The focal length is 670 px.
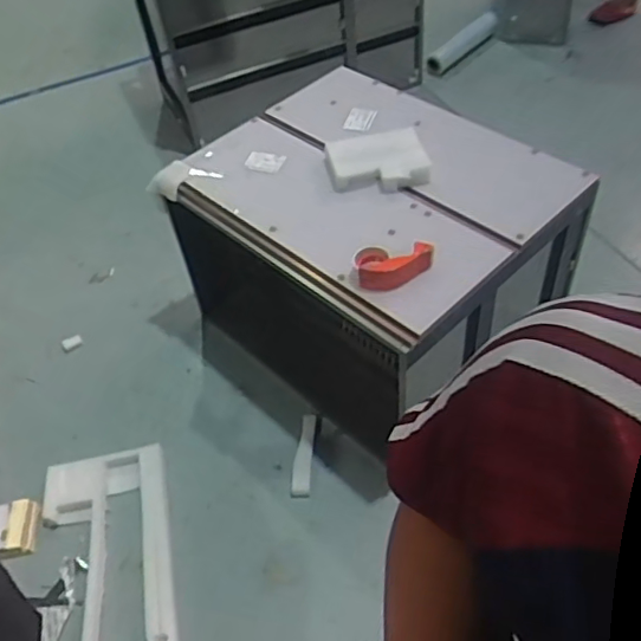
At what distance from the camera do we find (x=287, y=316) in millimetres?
2006

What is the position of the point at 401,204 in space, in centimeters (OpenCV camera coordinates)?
(19.0, -27.3, 158.0)

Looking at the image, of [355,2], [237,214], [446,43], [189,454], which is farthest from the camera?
[446,43]

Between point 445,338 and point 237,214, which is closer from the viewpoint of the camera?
point 445,338

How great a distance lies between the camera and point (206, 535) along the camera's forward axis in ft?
5.509

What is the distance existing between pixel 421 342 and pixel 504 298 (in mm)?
363

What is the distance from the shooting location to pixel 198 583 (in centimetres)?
159.7

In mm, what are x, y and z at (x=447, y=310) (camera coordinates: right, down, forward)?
(259, -20, 1374)

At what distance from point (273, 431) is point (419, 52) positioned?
167.8cm

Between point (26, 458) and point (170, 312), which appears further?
point (170, 312)

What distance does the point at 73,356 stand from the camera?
214.1 centimetres

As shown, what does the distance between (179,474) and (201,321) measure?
534 millimetres

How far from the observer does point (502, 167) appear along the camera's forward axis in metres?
1.597

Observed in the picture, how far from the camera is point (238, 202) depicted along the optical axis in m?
1.669

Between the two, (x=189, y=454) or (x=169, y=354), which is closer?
(x=189, y=454)

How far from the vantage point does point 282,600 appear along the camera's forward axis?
1.570m

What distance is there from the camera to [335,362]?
1934mm

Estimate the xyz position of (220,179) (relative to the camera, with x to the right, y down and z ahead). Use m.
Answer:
(-0.255, -0.360, 1.720)

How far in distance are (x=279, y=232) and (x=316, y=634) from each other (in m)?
0.923

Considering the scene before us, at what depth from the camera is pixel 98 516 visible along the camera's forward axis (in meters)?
1.765

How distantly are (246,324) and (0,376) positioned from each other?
30.77 inches

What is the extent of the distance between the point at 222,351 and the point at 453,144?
90.7 centimetres

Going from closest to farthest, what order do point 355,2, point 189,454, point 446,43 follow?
point 189,454 → point 355,2 → point 446,43
